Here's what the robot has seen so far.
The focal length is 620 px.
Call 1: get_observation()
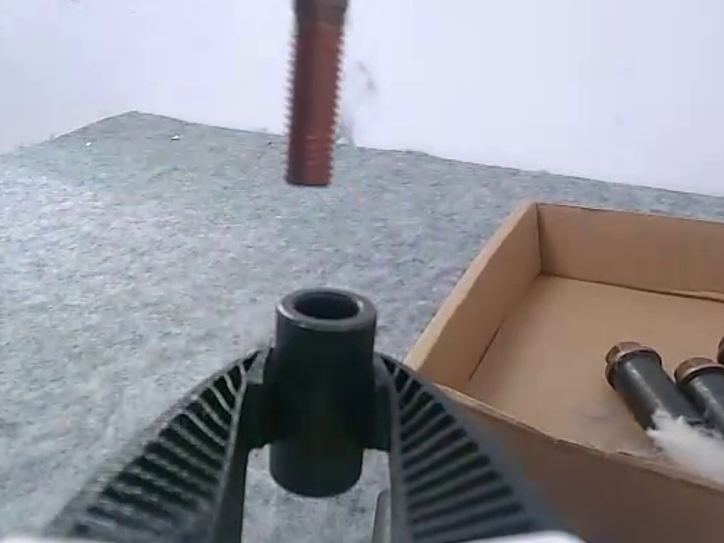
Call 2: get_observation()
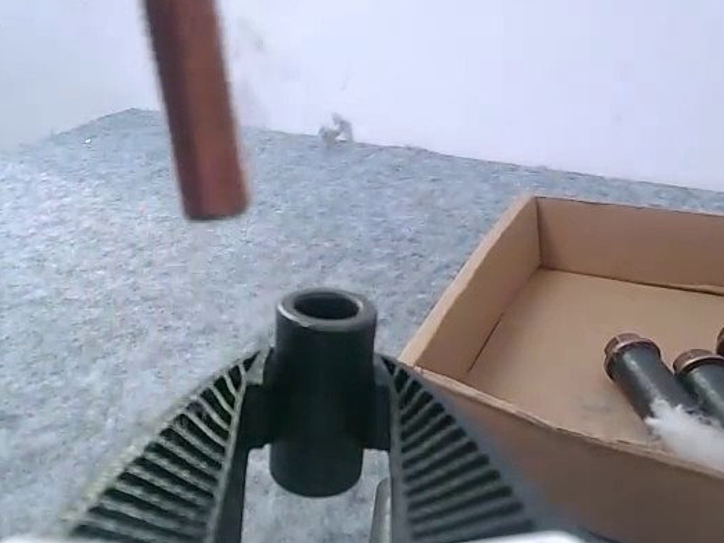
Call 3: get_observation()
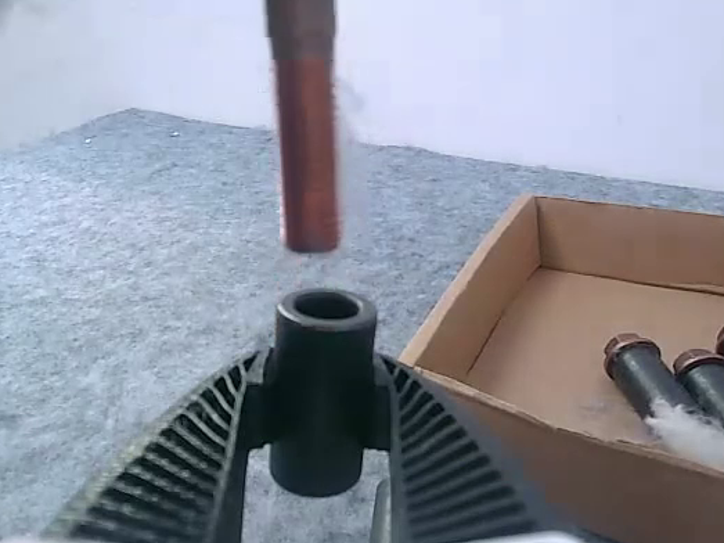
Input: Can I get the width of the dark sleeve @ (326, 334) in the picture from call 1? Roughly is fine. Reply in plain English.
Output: The dark sleeve @ (326, 334) in the picture from call 1: about 2 cm.
